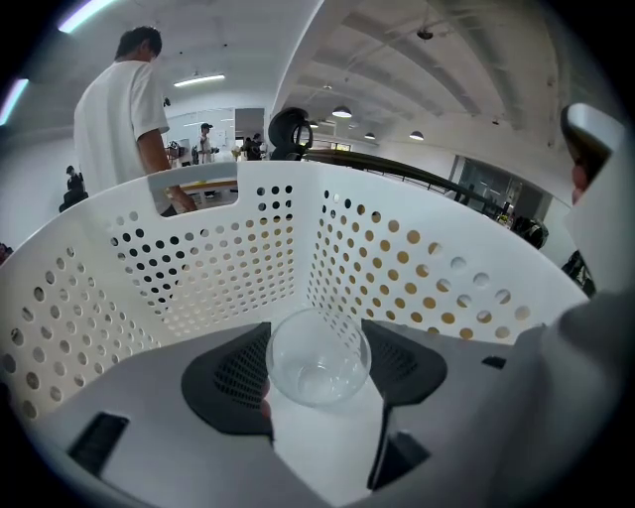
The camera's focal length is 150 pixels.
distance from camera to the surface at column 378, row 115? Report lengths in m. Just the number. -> 5.06
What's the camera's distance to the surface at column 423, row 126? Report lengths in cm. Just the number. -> 412
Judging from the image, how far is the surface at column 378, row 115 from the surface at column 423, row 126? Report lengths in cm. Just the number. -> 205
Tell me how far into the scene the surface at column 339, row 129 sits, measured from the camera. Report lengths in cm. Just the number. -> 536
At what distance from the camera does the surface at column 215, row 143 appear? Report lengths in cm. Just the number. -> 330
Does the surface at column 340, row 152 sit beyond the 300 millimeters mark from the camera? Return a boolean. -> true
